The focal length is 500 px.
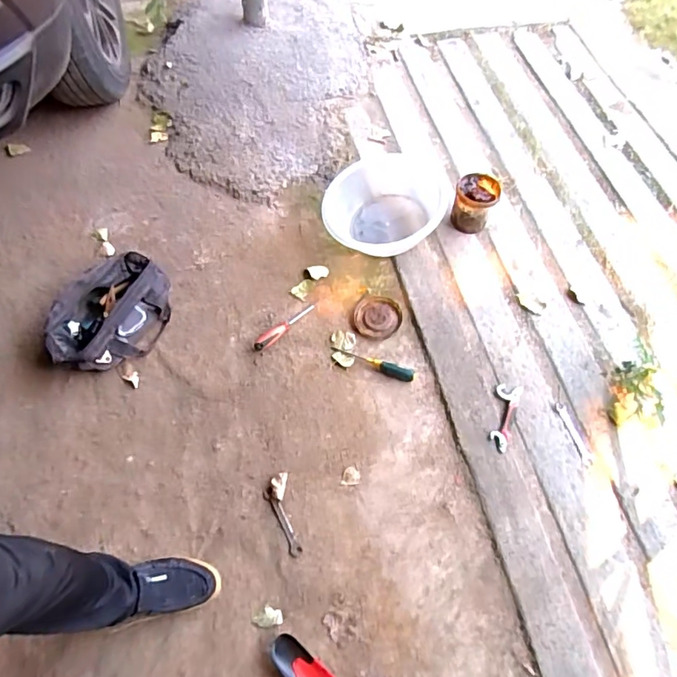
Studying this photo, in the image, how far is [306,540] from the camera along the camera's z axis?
3.468 ft

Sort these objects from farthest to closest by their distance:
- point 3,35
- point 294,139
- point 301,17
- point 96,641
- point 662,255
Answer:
point 301,17
point 294,139
point 662,255
point 3,35
point 96,641

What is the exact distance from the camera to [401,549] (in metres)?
1.043

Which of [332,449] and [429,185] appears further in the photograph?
[429,185]

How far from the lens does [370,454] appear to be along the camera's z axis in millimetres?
1160

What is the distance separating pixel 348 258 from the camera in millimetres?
1421

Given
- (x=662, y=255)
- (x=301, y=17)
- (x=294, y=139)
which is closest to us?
(x=662, y=255)

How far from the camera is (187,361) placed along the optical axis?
126.6cm

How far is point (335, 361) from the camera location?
49.61 inches

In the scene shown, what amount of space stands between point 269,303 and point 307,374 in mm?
238

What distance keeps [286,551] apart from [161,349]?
1.943 ft

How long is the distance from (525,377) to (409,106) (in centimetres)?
99.9

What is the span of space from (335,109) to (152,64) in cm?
68.1

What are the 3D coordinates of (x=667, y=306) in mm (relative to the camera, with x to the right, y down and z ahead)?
(835, -82, 1279)

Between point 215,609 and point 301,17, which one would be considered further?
point 301,17

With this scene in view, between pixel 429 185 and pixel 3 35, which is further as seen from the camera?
pixel 429 185

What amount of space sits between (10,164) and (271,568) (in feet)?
4.918

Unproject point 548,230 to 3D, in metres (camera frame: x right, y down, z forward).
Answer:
(0.598, -0.307, 1.432)

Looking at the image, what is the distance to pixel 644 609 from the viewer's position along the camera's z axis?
3.199ft

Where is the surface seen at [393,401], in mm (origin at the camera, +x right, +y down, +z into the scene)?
(132, 152, 1205)

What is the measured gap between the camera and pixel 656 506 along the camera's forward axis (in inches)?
41.72

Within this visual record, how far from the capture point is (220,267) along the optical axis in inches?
55.69

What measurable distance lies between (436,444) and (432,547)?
219mm
